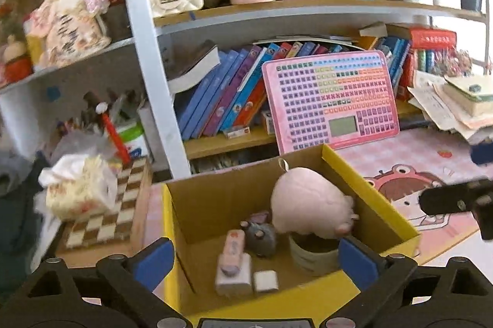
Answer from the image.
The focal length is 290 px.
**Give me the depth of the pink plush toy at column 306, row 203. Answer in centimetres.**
33.2 centimetres

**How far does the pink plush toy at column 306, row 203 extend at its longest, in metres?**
0.102 metres

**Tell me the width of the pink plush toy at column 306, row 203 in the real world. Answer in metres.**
0.073 metres

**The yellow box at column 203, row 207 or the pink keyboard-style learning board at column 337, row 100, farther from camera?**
the pink keyboard-style learning board

